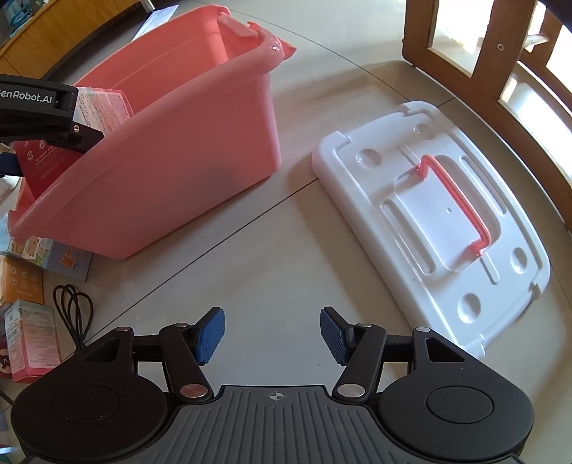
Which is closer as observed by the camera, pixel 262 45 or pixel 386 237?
pixel 262 45

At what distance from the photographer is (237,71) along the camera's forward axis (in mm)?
134

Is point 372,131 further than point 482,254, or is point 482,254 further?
point 372,131

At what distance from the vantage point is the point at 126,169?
0.550 feet

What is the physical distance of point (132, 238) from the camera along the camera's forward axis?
0.257 metres

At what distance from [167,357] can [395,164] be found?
0.263 metres

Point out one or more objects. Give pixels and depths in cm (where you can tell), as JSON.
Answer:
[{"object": "red box", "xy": [46, 162]}, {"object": "wooden chair", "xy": [483, 43]}, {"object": "black cable", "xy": [72, 314]}, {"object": "pink bin", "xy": [172, 161], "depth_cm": 18.8}]

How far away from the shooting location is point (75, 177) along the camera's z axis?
137 millimetres

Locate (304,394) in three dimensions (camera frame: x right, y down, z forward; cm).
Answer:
(0.8, 3.4, 5.6)

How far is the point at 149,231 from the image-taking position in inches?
10.27

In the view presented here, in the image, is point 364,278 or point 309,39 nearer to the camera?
point 364,278

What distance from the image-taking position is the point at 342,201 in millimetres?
249

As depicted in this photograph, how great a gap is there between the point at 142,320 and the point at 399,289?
0.870ft

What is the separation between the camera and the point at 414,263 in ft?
0.694

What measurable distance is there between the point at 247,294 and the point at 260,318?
0.085 feet

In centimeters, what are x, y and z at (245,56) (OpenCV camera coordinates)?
(-1.6, -11.9, 13.2)

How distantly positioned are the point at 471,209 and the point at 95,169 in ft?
0.940

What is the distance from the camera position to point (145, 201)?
0.706ft
